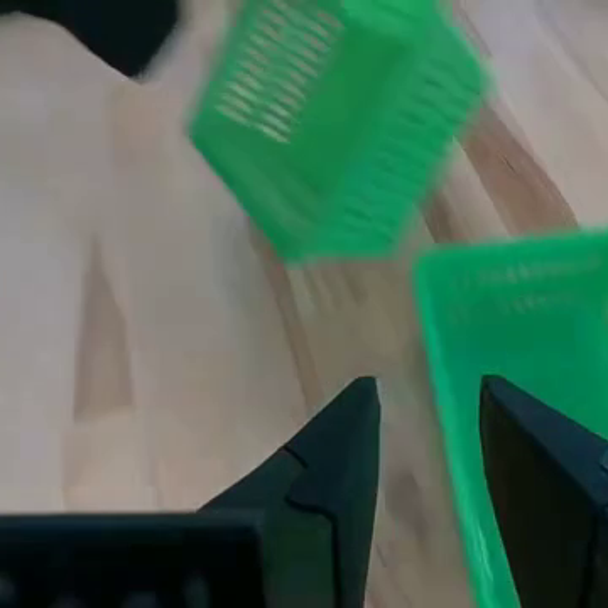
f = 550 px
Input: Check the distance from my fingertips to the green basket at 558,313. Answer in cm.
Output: 20.7 cm
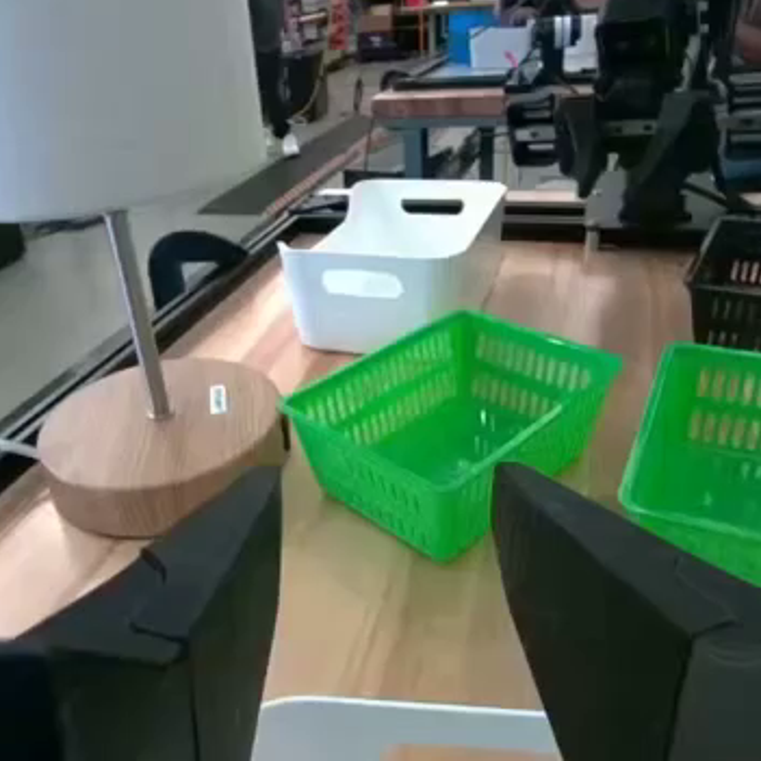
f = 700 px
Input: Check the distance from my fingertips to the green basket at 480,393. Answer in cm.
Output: 35.2 cm
